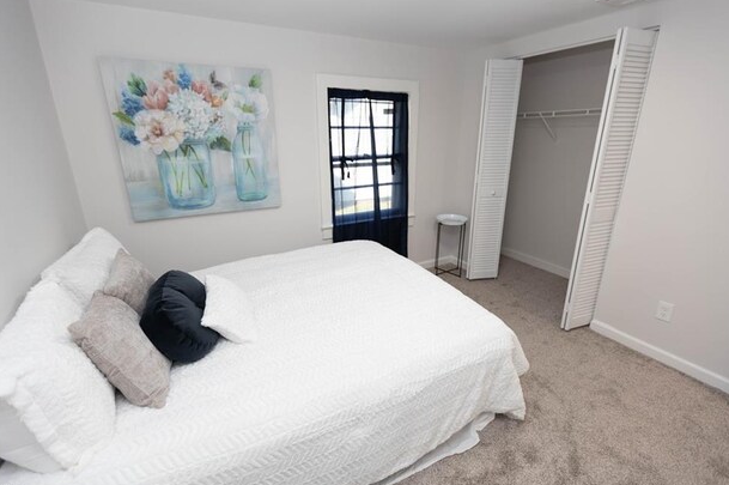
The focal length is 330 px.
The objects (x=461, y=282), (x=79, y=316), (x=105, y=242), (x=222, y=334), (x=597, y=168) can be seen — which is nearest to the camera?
(x=79, y=316)

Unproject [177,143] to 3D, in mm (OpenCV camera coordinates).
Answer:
(-1323, -704, 2304)

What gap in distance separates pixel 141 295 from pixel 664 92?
10.3ft

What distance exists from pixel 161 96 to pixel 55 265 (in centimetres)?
131

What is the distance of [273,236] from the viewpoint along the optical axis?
9.45ft

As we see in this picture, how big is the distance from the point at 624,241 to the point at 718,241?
1.55 feet

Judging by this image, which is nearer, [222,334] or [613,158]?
[222,334]

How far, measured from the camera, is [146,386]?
115 centimetres

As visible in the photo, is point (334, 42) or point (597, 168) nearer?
point (597, 168)

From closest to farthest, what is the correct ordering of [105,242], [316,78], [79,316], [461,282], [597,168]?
[79,316]
[105,242]
[597,168]
[316,78]
[461,282]

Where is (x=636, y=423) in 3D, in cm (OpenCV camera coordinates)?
(147, 98, 181)

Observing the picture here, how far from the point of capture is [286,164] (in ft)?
9.00

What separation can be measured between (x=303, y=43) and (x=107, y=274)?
6.99ft

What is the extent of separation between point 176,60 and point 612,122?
2.94 meters

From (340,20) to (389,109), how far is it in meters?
0.90

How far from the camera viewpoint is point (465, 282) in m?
3.54

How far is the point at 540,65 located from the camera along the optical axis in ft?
11.6

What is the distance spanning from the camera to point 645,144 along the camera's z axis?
7.07ft

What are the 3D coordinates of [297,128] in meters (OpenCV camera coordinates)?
(-0.56, -0.94, 2.71)

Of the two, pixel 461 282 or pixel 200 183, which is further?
pixel 461 282

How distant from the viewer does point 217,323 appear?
1437mm

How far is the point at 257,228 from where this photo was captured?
2.79 meters

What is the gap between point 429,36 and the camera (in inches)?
109
